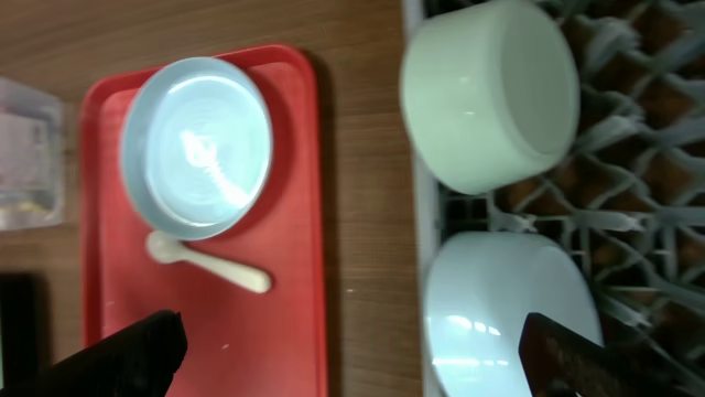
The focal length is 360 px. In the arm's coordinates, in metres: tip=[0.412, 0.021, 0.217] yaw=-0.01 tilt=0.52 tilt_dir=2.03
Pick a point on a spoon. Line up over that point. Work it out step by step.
Spoon: pixel (167, 251)
Spot straight below the gripper: (414, 247)
Offset right in the picture ≈ -0.258 m
Offset up in the picture ≈ -0.015 m
Picture right, in the arm's axes = (cos(yaw), sin(yaw)) = (cos(-0.01), sin(-0.01)) = (1.000, -0.010)
Picture up, in the arm's axes = (-sin(yaw), cos(yaw)) = (0.010, 1.000)
Move = offset right × picture right + offset up × picture up = -0.258 × (1.000, -0.010) + (-0.015) × (0.010, 1.000) = (-0.258, -0.012) m
Goal = tip + move = (0.412, 0.021) + (-0.258, -0.012) = (0.154, 0.009) m
Distance to move = √((-0.258)² + (-0.012)²) = 0.258 m
Already lined up (within 0.02 m)? 0.258 ≥ 0.02, so no
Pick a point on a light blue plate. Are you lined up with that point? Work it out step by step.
Light blue plate: pixel (196, 133)
Spot straight below the gripper: (414, 247)
Offset right in the picture ≈ -0.229 m
Offset up in the picture ≈ 0.111 m
Picture right, in the arm's axes = (cos(yaw), sin(yaw)) = (cos(-0.01), sin(-0.01)) = (1.000, -0.010)
Picture up, in the arm's axes = (-sin(yaw), cos(yaw)) = (0.010, 1.000)
Move = offset right × picture right + offset up × picture up = -0.229 × (1.000, -0.010) + 0.111 × (0.010, 1.000) = (-0.228, 0.113) m
Goal = tip + move = (0.412, 0.021) + (-0.228, 0.113) = (0.184, 0.134) m
Distance to move = √((-0.228)² + 0.113²) = 0.254 m
Lined up (within 0.02 m)? 0.254 ≥ 0.02, so no
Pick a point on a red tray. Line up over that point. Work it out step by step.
Red tray: pixel (256, 356)
Spot straight below the gripper: (414, 247)
Offset right in the picture ≈ -0.156 m
Offset up in the picture ≈ -0.115 m
Picture right, in the arm's axes = (cos(yaw), sin(yaw)) = (cos(-0.01), sin(-0.01)) = (1.000, -0.010)
Picture up, in the arm's axes = (-sin(yaw), cos(yaw)) = (0.010, 1.000)
Move = offset right × picture right + offset up × picture up = -0.156 × (1.000, -0.010) + (-0.115) × (0.010, 1.000) = (-0.157, -0.113) m
Goal = tip + move = (0.412, 0.021) + (-0.157, -0.113) = (0.255, -0.092) m
Distance to move = √((-0.157)² + (-0.113)²) = 0.193 m
Already lined up (within 0.02 m)? 0.193 ≥ 0.02, so no
